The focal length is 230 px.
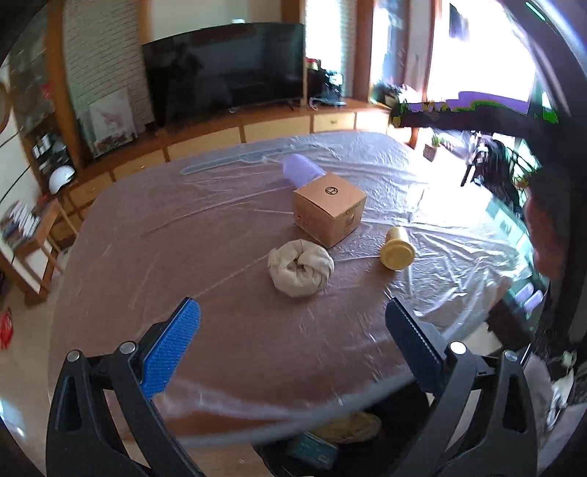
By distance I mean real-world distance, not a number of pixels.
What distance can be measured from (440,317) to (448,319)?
10 mm

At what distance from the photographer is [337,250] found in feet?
0.759

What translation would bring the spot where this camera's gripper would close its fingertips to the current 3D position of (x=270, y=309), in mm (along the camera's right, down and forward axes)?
(-18, 24, 58)

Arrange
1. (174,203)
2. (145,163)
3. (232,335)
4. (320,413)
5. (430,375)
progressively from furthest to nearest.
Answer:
(145,163) > (174,203) > (232,335) > (320,413) > (430,375)

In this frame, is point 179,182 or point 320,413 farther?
point 179,182

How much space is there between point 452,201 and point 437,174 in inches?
3.40

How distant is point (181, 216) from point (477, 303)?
37.3 cm

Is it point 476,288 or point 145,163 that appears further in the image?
point 145,163

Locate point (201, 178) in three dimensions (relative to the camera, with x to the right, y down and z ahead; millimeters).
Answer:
(-144, -100, 334)

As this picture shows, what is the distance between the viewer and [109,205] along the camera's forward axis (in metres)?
0.304

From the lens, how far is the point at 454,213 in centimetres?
27.7

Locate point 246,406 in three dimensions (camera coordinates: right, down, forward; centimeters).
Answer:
(-3.2, 11.9, 12.9)

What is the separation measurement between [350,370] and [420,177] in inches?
13.48

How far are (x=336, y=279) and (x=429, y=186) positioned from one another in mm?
258

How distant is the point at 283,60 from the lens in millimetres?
1345

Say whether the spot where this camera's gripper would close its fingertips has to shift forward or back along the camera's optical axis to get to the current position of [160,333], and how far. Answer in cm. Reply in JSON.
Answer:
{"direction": "back", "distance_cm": 5.8}

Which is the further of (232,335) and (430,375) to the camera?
(232,335)

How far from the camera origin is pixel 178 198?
301 mm

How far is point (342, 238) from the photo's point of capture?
0.237 m

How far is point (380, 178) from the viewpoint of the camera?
332 mm

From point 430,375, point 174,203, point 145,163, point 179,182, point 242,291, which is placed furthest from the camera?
point 145,163

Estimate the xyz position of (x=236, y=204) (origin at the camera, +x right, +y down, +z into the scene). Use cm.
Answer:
(-7.1, -4.6, 28.4)

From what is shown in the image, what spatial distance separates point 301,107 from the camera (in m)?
1.634

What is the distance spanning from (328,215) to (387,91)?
2.514 m

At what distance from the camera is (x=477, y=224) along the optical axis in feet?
0.856

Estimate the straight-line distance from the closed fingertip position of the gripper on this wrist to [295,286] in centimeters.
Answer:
5.3

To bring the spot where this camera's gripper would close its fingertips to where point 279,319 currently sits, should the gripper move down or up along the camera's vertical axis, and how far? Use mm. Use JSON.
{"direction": "down", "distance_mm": 31}
